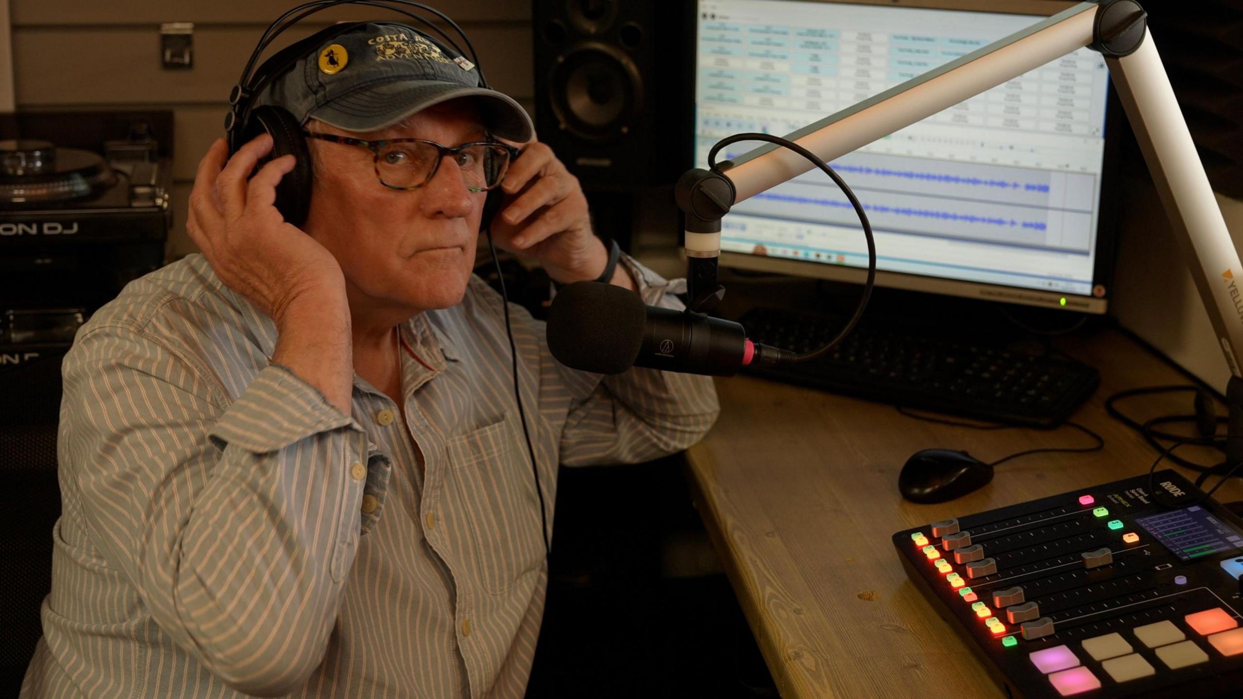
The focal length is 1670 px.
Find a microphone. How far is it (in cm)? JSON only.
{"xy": [646, 336], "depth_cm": 130.4}
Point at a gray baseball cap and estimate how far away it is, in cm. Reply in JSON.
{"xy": [389, 82], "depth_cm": 138.6}
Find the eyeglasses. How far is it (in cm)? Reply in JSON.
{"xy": [429, 156], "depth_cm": 140.1}
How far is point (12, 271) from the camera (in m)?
1.75
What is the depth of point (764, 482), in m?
1.51
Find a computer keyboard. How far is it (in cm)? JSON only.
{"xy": [925, 368], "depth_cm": 168.3}
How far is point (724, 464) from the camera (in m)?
1.55
